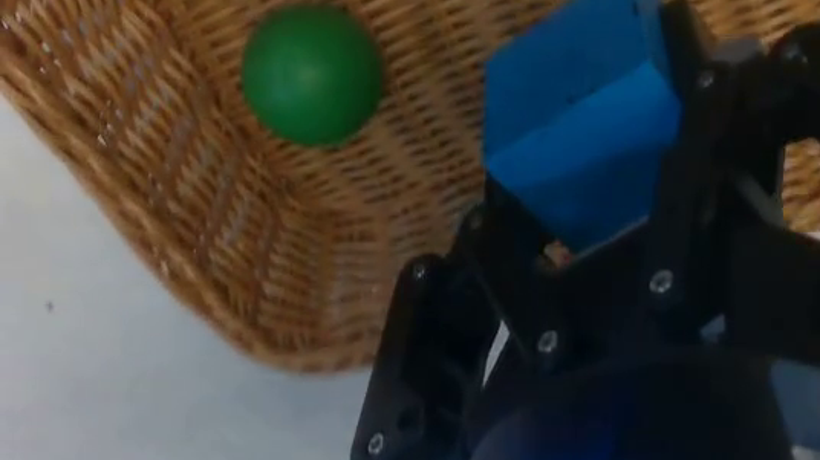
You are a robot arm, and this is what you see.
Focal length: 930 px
The basket seen at (x=167, y=222) is how far from the camera?
~304 mm

How wide does the hand have to open to take the ball seen at (x=314, y=72)?
~43 mm

How far is the ball seen at (x=314, y=72) from where the picture was taken?
~277 mm

Now find how far the basket seen at (x=167, y=222) is from the ball seen at (x=314, y=72).
~74 mm

